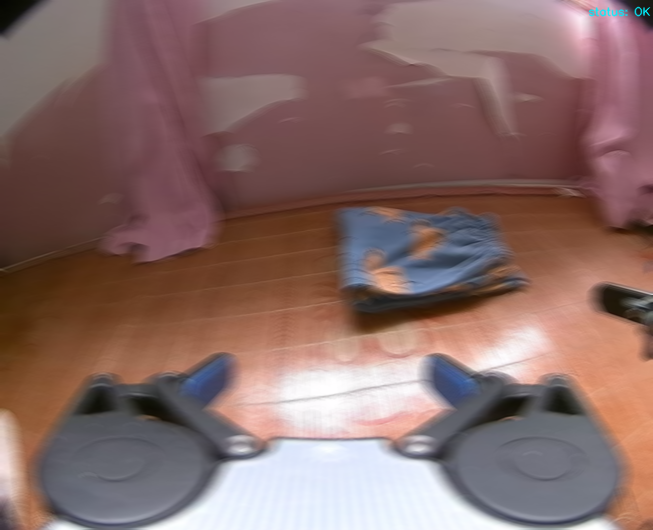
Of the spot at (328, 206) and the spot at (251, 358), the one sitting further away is the spot at (328, 206).
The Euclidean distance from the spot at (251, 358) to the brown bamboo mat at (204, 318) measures 3.8 in.
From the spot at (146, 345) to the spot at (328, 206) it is 15.9 in.
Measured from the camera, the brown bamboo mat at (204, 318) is 13.2 in away.
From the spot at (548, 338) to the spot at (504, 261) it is 4.3 in.
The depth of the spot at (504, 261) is 12.7 in.
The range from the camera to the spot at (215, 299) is 14.3 in.
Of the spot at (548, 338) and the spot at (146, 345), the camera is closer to the spot at (548, 338).
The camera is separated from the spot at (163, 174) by 19.9 in.
